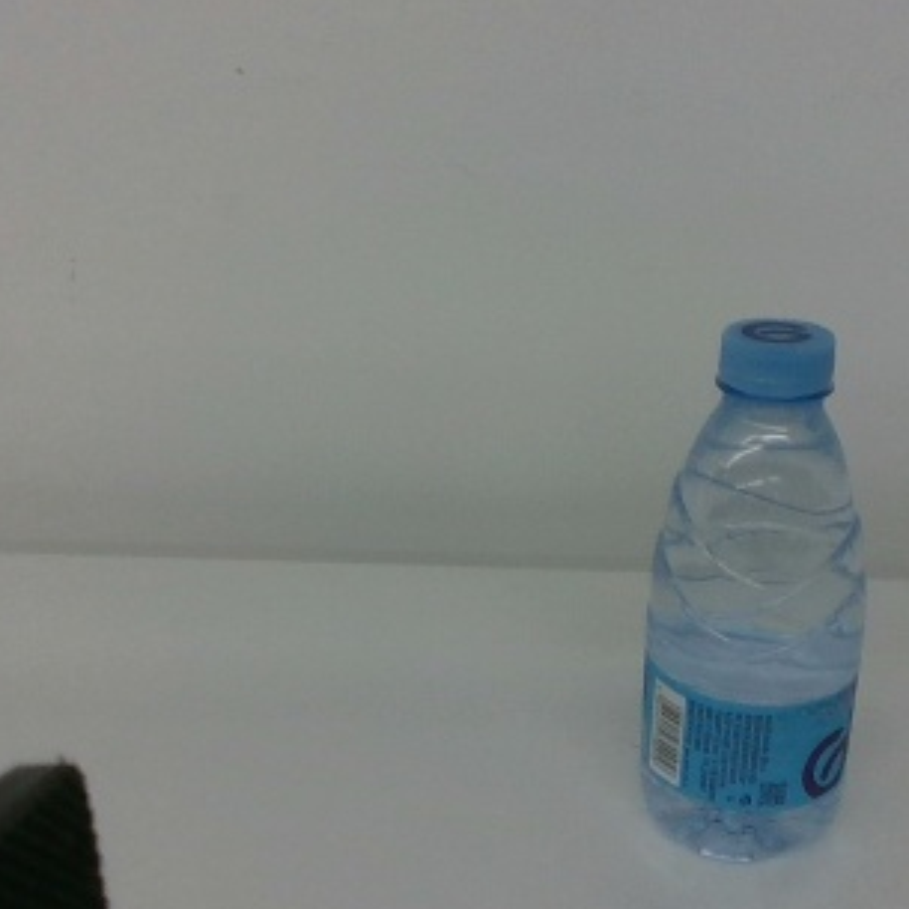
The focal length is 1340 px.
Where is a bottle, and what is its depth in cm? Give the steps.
Pixel: (755, 615)
Endpoints: (655, 585), (863, 595)
Size in the image = √((863 − 655)² + (595 − 585)²) = 208 px
Real size ≈ 5.9 cm
Depth = focal length × real size ÷ size in the image = 1340 × 5.9 ÷ 208 = 38.0 cm
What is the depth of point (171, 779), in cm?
46.8
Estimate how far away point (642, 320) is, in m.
0.620
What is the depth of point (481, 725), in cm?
50.5
